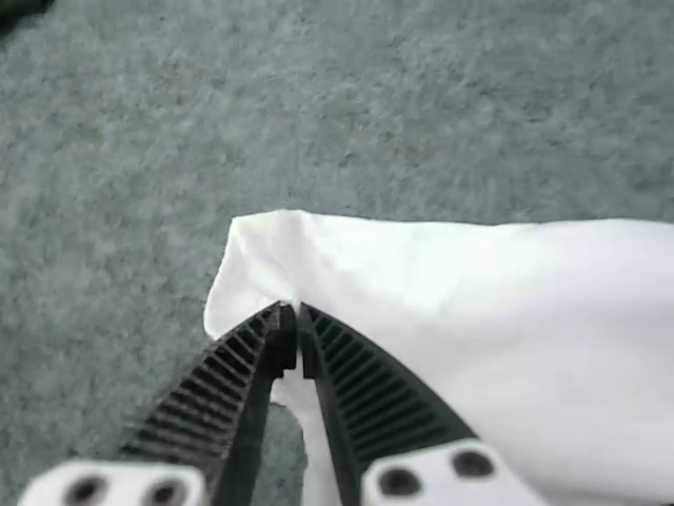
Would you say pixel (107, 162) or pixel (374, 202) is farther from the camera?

pixel (107, 162)

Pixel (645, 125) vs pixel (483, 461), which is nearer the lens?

pixel (483, 461)

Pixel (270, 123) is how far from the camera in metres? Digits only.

0.17

